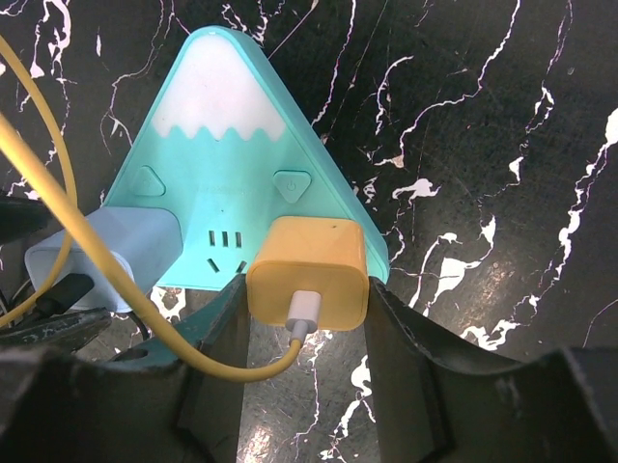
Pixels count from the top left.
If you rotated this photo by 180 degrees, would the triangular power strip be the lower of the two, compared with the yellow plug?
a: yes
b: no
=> a
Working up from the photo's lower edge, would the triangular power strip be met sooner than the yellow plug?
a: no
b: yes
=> a
